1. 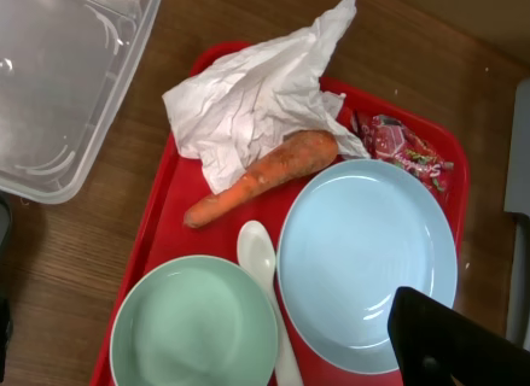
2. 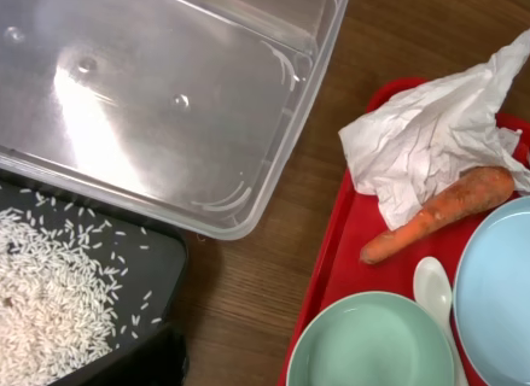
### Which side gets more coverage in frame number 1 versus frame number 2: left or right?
Right.

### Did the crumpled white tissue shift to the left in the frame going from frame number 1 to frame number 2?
No.

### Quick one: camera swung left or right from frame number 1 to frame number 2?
Left.

